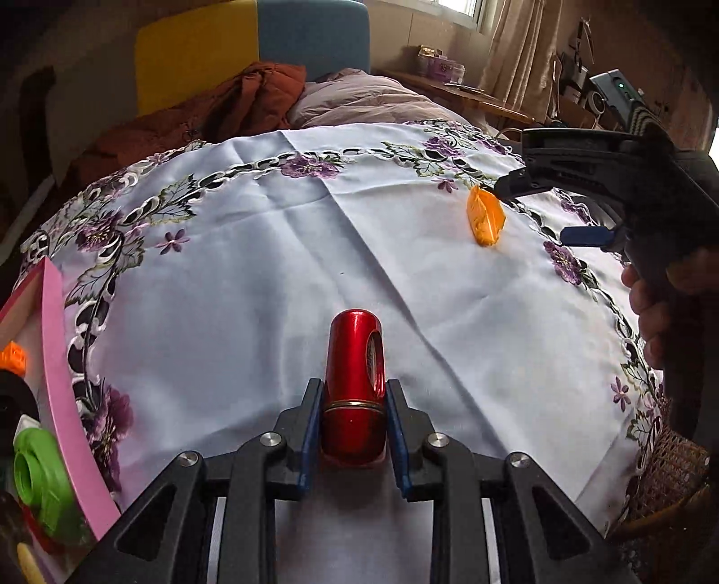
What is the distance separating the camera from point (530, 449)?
4.47 inches

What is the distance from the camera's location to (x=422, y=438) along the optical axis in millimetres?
78

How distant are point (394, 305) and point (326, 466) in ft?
0.314

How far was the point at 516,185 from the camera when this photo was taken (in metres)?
0.144

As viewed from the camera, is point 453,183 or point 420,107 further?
point 420,107

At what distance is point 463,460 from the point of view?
0.065 meters

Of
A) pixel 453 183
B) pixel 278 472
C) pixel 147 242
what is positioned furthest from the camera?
pixel 453 183

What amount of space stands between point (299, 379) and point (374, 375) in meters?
0.038

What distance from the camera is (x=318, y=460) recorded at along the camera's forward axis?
0.106 metres

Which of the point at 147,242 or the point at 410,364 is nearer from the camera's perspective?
the point at 410,364

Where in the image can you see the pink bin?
[67,404]

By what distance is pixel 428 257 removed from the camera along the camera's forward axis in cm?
18.9

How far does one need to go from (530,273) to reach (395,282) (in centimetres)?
12.6

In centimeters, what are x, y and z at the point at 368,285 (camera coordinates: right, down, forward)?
(0.9, -1.7, 16.7)

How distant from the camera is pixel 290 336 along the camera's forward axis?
0.141m

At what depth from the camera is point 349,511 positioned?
0.309 ft

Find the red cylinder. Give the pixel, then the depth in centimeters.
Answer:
(354, 386), 10.4 centimeters

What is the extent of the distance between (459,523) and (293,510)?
0.077 m

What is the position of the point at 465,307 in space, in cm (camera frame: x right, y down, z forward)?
(7.1, -0.4, 16.6)
